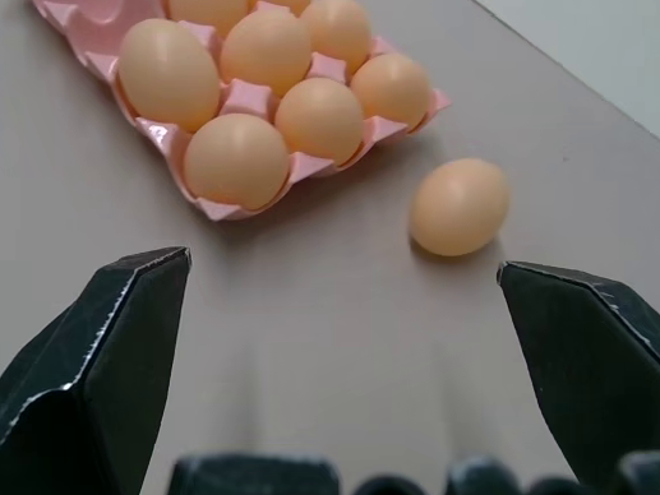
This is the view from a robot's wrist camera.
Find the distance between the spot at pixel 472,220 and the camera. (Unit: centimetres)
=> 20
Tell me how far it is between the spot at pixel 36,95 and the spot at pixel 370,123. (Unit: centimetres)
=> 16
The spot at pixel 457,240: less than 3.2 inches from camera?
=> no
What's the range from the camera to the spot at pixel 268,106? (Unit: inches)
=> 8
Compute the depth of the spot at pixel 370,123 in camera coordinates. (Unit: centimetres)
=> 22
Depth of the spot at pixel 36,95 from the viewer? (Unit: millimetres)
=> 239
